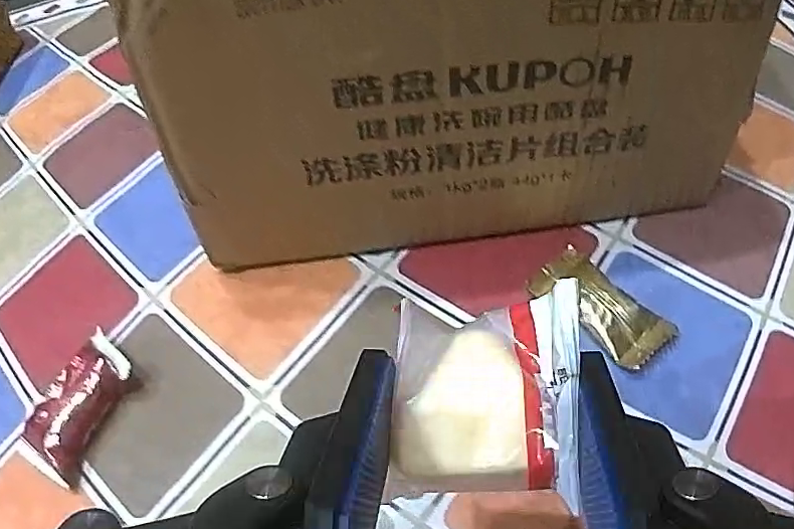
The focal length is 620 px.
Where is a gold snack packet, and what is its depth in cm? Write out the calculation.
Location: (635, 334)
Edge pixels: (545, 265), (656, 352)
Size in the image = √((656 - 545)² + (352 - 265)²) = 141 px
Actual size ≈ 5.8 cm
Depth = focal length · actual size / size in the image = 620 · 5.8 / 141 = 25.5 cm
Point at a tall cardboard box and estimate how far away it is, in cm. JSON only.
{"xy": [406, 29], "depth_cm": 18.3}
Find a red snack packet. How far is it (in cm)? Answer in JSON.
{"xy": [93, 379], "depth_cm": 20.2}
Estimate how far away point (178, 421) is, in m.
0.21
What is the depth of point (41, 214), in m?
0.28
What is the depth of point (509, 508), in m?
0.20
